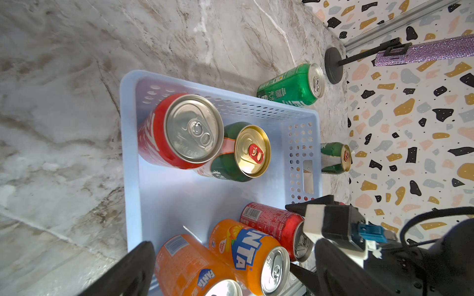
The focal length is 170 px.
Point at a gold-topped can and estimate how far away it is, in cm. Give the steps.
Pixel: (333, 159)
Opposite edges: (335, 142), (337, 174)
Size in pixels = sqrt((337 - 335)^2 + (174 - 142)^2) = 32 px
Actual size: about 6.2 cm
Distance from the camera = focal length * actual size / size in pixels = 170 * 6.2 / 32 = 32.9 cm
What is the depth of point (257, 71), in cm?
35.1
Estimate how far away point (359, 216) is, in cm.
16.2
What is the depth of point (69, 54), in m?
0.18
